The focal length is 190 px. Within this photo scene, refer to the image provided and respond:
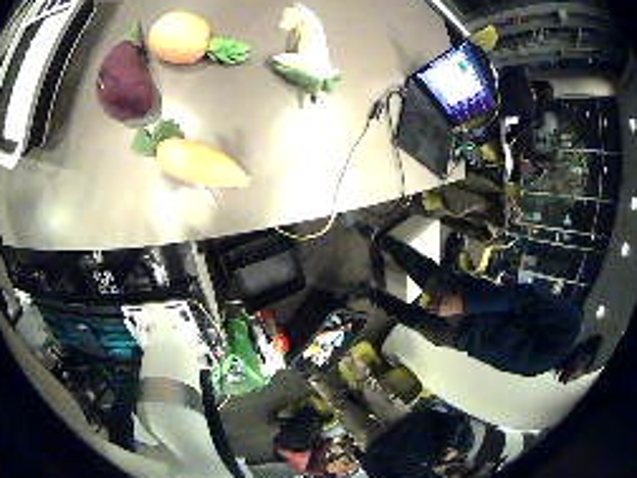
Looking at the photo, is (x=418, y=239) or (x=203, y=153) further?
(x=418, y=239)

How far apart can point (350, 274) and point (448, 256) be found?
1.681 metres

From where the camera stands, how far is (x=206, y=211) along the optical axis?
30.7 cm

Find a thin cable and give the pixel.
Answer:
(342, 173)

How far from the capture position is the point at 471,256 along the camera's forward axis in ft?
9.354

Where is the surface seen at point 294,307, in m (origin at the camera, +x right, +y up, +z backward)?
(-0.162, -0.486, -1.353)

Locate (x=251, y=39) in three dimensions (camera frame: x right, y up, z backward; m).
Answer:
(-0.133, 0.374, -0.217)

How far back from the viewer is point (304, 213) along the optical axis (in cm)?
40.8

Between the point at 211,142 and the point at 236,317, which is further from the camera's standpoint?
the point at 236,317

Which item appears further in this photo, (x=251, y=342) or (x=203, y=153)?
(x=251, y=342)

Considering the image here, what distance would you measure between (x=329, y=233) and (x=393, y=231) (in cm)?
56.9

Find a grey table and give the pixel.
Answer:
(312,142)

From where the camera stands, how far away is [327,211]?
1.427 feet

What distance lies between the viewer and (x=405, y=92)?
429mm

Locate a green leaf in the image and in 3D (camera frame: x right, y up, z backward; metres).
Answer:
(228, 51), at (-0.156, 0.303, -0.194)

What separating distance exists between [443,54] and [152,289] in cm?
123.9

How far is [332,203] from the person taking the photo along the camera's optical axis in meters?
0.437

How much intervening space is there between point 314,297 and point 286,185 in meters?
1.176

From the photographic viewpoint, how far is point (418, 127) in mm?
497

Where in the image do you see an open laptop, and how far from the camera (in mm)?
(456, 82), 391 mm

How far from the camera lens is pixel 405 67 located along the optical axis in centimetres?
42.0

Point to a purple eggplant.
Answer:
[127,84]
